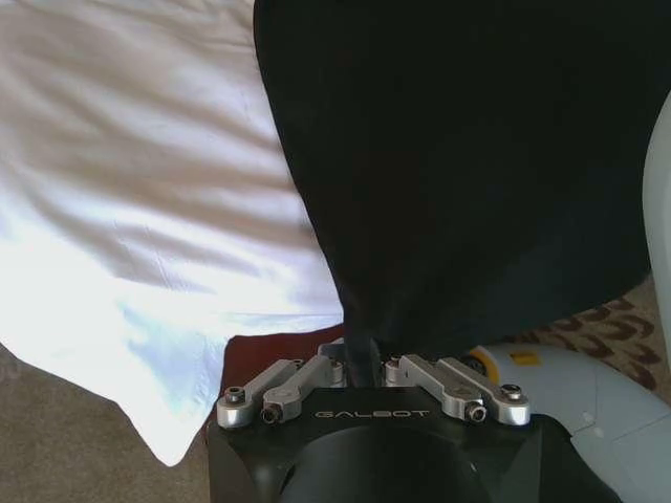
> Work out how far pixel column 109, row 31 is from the camera's viewpoint.
About 13.0 inches.
> Tell me the distance from the viewpoint to the point at column 137, row 189.
About 9.9 inches.
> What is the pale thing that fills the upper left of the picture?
A piece of white fabric
> Pick the nearer of pixel column 369, row 31 and pixel column 295, row 195.
Pixel column 295, row 195.
> Would you say pixel column 386, row 78 is behind pixel column 329, row 319, depth-wise, from the camera's view?
Yep.
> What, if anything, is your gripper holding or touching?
My gripper is holding a piece of black fabric between its fingers.
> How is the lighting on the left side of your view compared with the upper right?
Much brighter, with some overexposed areas
